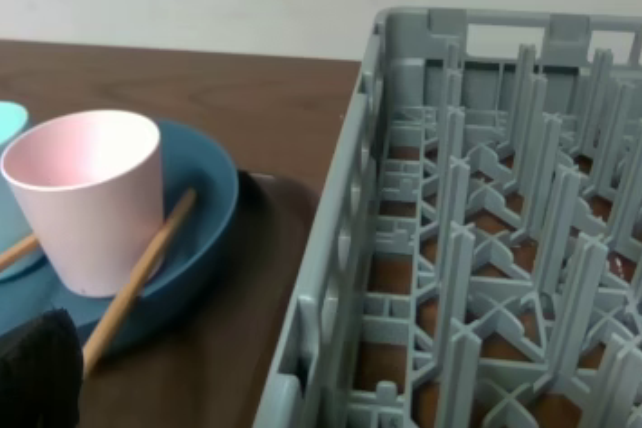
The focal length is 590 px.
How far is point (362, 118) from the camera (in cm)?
31.4
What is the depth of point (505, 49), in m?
0.483
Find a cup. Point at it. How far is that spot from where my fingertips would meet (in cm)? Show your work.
Where the fingertips would meet: pixel (355, 359), depth ≈ 9.5 cm
Cup: pixel (82, 163), depth ≈ 32.3 cm
Forward = object depth - fingertip depth = 32.3 - 9.5 = 22.8 cm
Right of the fingertips ≈ -15.1 cm
Down from the fingertips ≈ -2.4 cm
Straight-line distance = sqrt(forward^2 + right^2 + down^2) = sqrt(22.8^2 + (-15.1)^2 + (-2.4)^2) = 27.5 cm
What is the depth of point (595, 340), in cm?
28.7
